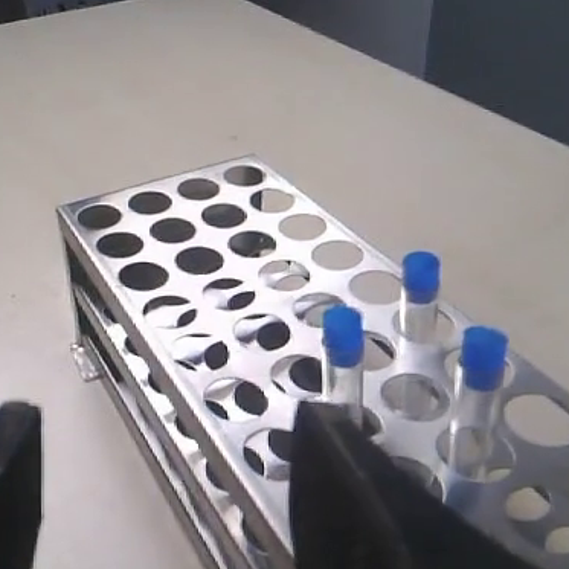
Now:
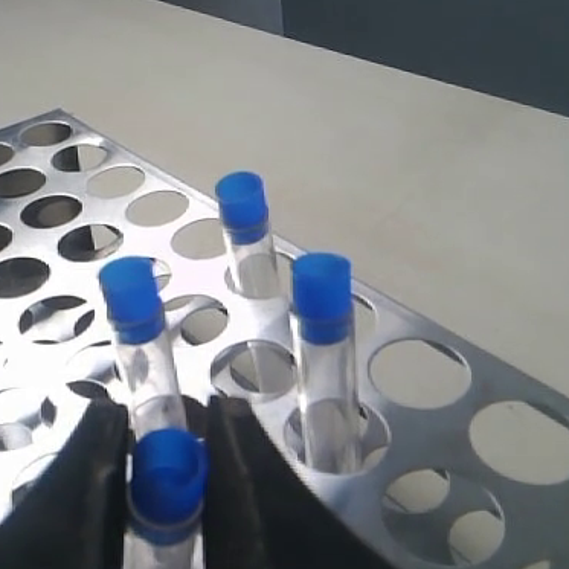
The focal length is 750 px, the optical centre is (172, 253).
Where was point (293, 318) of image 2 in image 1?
[459, 367]
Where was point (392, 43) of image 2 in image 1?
[535, 91]
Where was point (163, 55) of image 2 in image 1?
[321, 90]
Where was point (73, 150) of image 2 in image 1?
[267, 193]
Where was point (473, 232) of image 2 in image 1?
out of view
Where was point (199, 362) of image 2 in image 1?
[373, 384]
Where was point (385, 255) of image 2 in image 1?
[510, 310]
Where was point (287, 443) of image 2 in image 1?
[438, 453]
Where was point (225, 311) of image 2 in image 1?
[391, 348]
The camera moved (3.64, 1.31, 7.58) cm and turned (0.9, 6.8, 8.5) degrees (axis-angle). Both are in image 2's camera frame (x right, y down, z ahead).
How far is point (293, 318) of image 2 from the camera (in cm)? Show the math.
Match in image 1: (459, 367)
Lens distortion: small
Corrected for the turn = (459, 367) rotated by (-0.9, -6.8, -8.5) degrees = (376, 339)
Disparity in x = 376 − 293 = 83 px
Pixels from centre = 376 − 172 = 204 px
Depth = (focal length × move right − pixels from centre × move ahead) / disparity = (750 × 3.64 − 204 × 7.58) / 83 = (2730 − 1546.32) / 83 = 1183.68 / 83 = 14.3 cm
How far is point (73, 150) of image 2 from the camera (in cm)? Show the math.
Match in image 1: (267, 193)
Lens distortion: small
Corrected for the turn = (267, 193) rotated by (-0.9, -6.8, -8.5) degrees = (169, 199)
Disparity in x = 169 − 73 = 96 px
Pixels from centre = 169 − 172 = -3 px
Depth = (focal length × move right − pixels from centre × move ahead) / disparity = (750 × 3.64 − (-3) × 7.58) / 96 = (2730 − (-22.74)) / 96 = 2752.74 / 96 = 28.7 cm
